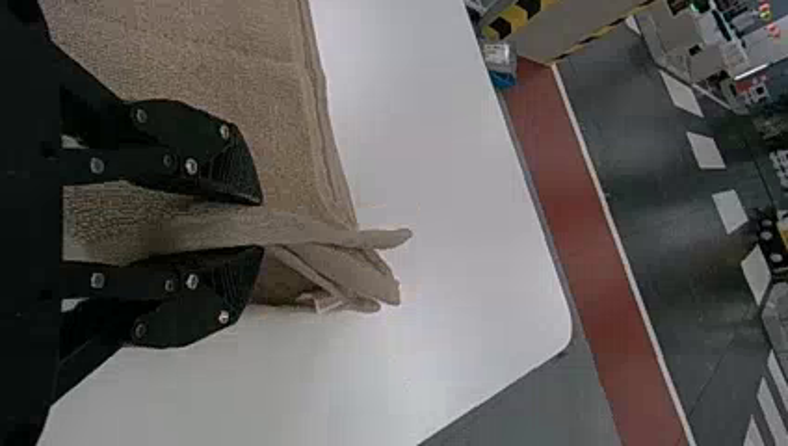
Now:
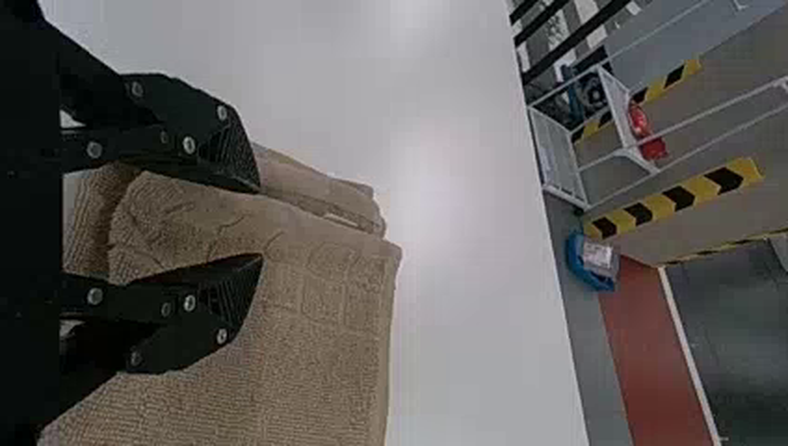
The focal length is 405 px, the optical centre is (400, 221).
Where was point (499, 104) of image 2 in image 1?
out of view
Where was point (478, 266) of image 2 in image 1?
out of view
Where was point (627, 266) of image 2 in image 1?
[524, 66]
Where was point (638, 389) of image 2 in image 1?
[542, 167]
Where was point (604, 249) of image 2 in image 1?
[503, 47]
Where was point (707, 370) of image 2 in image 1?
[594, 147]
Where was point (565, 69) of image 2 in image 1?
out of view
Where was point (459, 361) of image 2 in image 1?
[379, 0]
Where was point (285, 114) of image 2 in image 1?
out of view
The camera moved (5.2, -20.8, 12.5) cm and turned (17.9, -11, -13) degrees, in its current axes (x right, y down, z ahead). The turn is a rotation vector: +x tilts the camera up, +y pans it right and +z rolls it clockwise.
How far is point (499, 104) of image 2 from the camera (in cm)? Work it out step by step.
Same point in image 1: out of view, so can't triangulate
Depth by eye ≈ 57.4 cm
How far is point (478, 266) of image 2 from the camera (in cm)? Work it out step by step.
Same point in image 1: out of view, so can't triangulate
Depth by eye ≈ 41.4 cm
